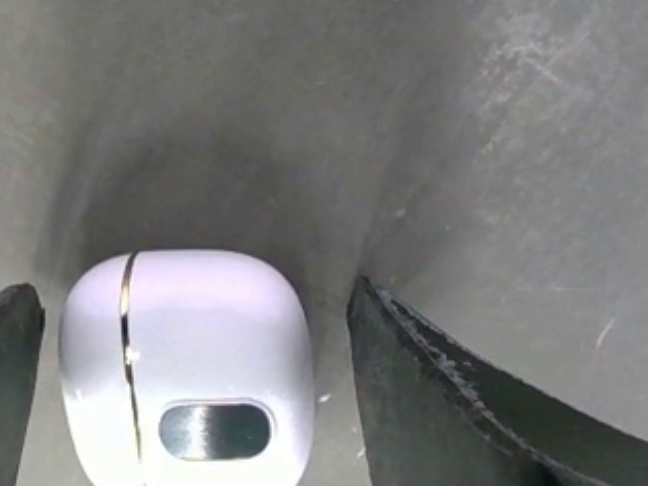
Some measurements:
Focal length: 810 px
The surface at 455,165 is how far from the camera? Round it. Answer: 6 inches
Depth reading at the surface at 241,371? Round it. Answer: 5 inches
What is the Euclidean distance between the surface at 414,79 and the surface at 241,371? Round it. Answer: 2 inches
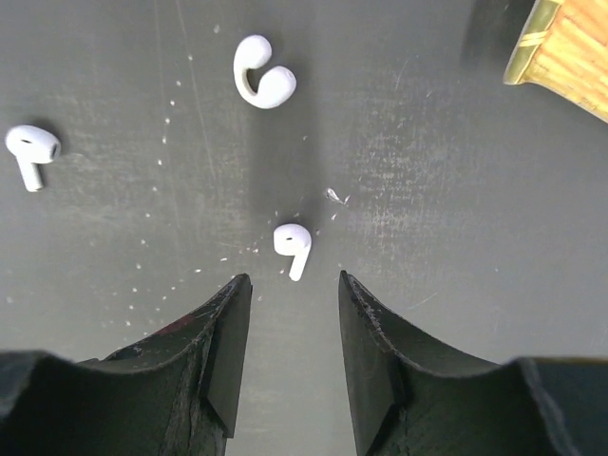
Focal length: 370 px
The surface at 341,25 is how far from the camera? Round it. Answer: 6 inches
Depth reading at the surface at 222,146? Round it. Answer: 7 inches
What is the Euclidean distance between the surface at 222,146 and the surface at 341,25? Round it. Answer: 3 inches
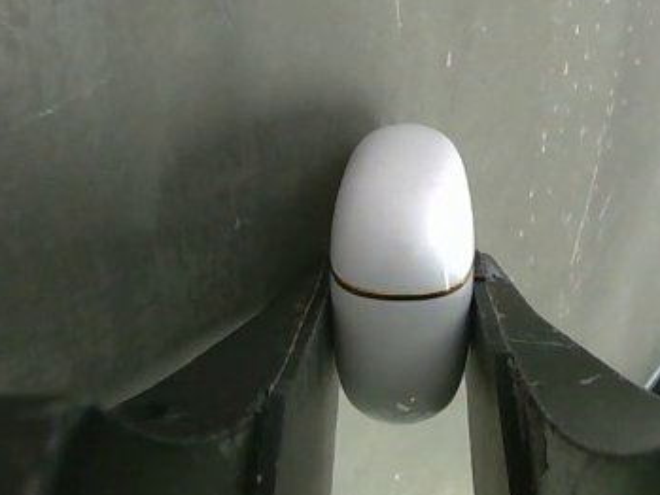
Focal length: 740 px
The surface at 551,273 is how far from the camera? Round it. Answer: 10 inches
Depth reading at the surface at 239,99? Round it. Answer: 5 inches
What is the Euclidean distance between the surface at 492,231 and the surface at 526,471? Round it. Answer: 6 inches
